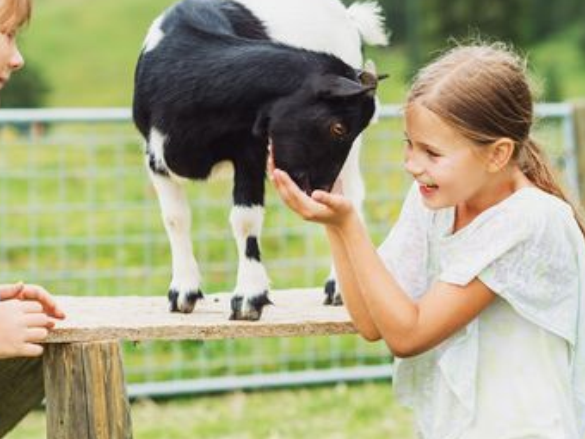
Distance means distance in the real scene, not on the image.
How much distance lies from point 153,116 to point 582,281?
2.89ft

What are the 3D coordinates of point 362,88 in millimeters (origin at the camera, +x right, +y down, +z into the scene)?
(127, -239, 2502)

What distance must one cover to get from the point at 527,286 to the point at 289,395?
4.21 m

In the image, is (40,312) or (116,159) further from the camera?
(116,159)

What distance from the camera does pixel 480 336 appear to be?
2532mm

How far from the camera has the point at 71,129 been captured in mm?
11976

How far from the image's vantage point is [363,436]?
596 centimetres

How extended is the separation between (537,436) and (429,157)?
54cm

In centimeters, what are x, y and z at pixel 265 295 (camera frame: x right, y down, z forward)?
(-5, 15, 270)

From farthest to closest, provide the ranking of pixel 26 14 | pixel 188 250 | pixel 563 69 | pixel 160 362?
pixel 563 69
pixel 160 362
pixel 188 250
pixel 26 14

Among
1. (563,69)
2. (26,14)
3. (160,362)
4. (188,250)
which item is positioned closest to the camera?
(26,14)

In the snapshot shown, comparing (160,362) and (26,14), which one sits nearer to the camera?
(26,14)

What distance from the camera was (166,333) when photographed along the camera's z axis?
253 centimetres

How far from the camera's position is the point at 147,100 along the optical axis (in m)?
2.70

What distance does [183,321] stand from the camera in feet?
8.64

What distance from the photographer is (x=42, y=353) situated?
2500mm

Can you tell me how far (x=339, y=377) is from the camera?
6.61 meters

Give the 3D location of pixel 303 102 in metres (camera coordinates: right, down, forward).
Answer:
(0.02, -0.22, 2.53)

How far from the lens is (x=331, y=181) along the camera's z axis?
257 cm

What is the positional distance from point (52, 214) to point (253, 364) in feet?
4.58

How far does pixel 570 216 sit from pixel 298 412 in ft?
12.9

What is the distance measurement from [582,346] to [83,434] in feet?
3.09

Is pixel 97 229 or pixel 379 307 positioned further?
pixel 97 229
